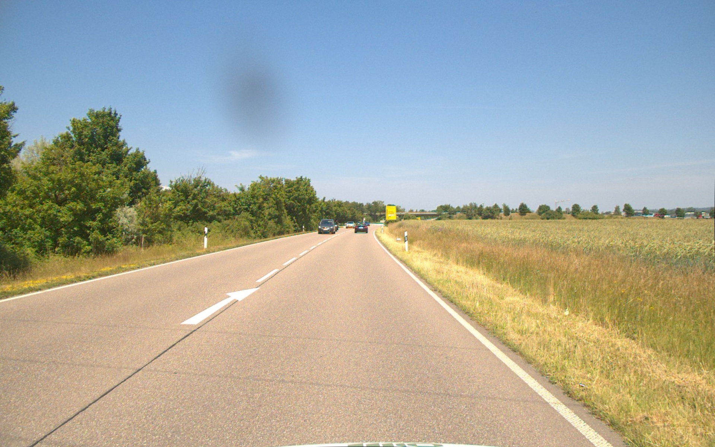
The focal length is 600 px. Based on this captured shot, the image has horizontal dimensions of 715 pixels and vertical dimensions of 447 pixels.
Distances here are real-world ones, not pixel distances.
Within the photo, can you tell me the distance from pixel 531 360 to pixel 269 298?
6.15 meters

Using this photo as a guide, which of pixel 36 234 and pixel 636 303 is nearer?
pixel 636 303

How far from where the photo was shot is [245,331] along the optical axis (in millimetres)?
8242

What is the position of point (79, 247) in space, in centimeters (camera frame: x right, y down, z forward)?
(-1104, 101, 2335)

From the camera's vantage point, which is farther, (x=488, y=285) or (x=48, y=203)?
(x=48, y=203)

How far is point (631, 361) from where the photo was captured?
677 centimetres

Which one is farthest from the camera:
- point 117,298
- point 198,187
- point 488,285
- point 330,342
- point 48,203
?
point 198,187

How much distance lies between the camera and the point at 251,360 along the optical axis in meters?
6.52

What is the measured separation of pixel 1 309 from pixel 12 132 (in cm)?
901

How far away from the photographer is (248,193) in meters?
52.4

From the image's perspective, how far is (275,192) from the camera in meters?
63.7

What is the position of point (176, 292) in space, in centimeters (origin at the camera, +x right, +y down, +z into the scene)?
(-389, 144, 1251)

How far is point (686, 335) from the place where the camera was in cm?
834

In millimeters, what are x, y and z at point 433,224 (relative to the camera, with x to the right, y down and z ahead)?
(6648, 440, 56984)

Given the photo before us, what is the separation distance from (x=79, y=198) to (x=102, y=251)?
2195mm

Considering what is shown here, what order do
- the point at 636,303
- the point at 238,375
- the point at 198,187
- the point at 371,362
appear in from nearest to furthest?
the point at 238,375 → the point at 371,362 → the point at 636,303 → the point at 198,187

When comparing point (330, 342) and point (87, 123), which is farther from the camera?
point (87, 123)

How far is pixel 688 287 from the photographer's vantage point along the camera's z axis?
381 inches

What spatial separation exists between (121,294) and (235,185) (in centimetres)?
4367

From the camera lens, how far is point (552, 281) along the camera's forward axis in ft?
47.6

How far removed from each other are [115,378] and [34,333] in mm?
2834

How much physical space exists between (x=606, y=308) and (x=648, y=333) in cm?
134

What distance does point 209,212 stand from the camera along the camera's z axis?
44.0 metres
